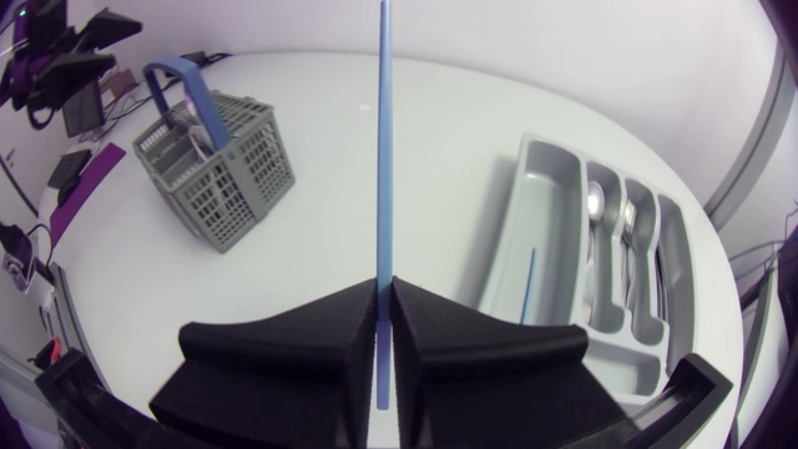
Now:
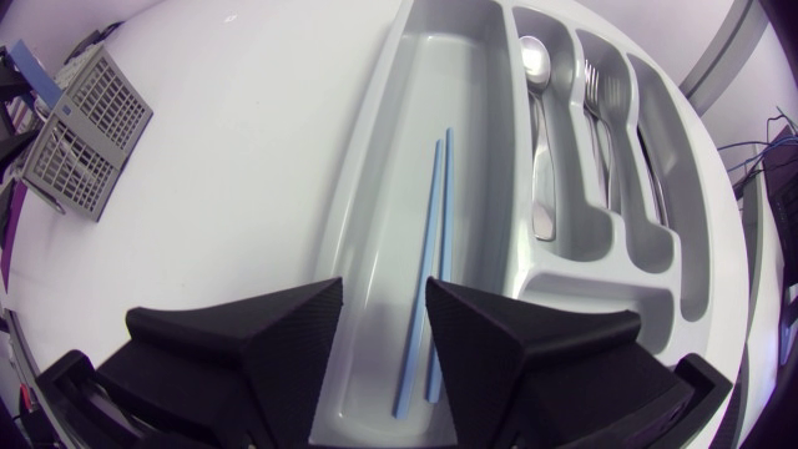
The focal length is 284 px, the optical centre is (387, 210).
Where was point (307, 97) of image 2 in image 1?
[445, 206]
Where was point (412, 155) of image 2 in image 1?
[513, 262]
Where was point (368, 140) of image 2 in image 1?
[504, 253]
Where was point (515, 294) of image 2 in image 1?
hidden
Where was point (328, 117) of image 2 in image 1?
[461, 226]
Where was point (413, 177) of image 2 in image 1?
[513, 277]
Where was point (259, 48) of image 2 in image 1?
[400, 149]
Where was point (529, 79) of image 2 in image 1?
[589, 216]
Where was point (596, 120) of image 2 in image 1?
[628, 247]
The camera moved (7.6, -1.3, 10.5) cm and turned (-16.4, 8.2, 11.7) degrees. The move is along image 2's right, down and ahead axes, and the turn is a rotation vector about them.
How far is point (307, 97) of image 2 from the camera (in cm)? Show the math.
In image 1: (445, 206)
Lens distortion: too large to triangulate
Depth: about 21.8 cm
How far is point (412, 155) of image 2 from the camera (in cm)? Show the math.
In image 1: (513, 262)
Lens distortion: too large to triangulate
Depth: about 18.9 cm
